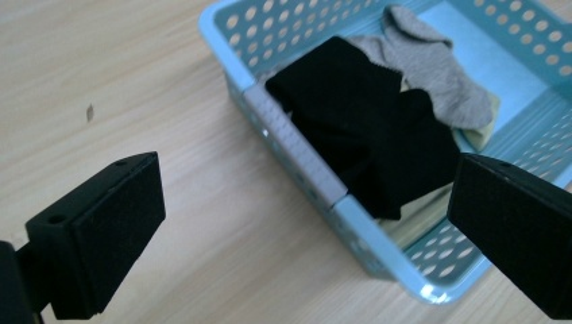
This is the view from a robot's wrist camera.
> camera to the pale cloth located at [483, 132] distance pls
Reply in plain English.
In camera coordinates, the pale cloth located at [483, 132] has a depth of 24.4 centimetres.
> How much distance separates the camera from the point at [433, 274]? Reply in plain English.
The depth of the point at [433, 274] is 15.7 centimetres.
> What's the depth of the point at [435, 155] in this frame? Reply in plain English.
From the viewpoint of this photo, the point at [435, 155] is 20.8 centimetres away.
> Work out which of the point at [432, 224] and the point at [123, 69] is closer to the camera. Reply in plain English.
Of the two, the point at [432, 224] and the point at [123, 69], the one nearest the camera is the point at [432, 224].
